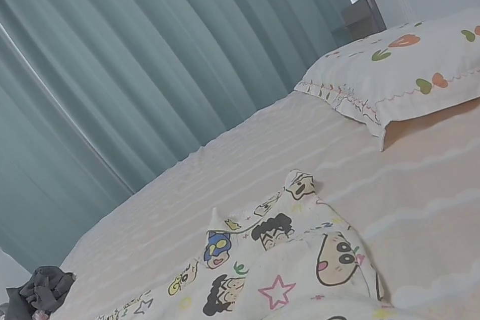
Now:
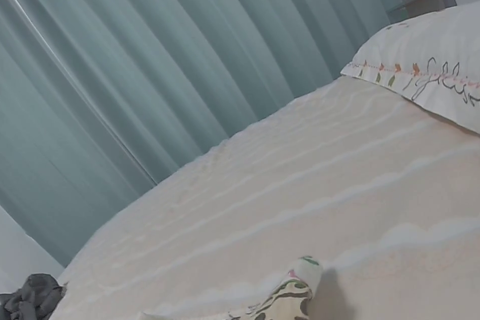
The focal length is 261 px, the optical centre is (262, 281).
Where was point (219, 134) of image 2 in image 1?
[192, 143]
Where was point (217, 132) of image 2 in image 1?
[190, 141]
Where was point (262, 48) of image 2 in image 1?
[226, 67]
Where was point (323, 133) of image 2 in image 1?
[284, 133]
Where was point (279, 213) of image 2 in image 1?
[265, 174]
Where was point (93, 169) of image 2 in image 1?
[73, 181]
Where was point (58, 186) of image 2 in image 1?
[37, 200]
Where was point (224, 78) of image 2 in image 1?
[194, 95]
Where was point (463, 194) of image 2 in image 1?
[350, 148]
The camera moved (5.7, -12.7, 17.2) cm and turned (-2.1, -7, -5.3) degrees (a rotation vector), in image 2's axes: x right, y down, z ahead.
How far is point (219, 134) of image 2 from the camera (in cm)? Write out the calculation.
Same point in image 1: (192, 143)
Lens distortion: too large to triangulate
Estimated depth ≈ 122.8 cm
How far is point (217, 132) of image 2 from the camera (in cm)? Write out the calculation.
Same point in image 1: (190, 141)
Lens distortion: too large to triangulate
Estimated depth ≈ 122.3 cm
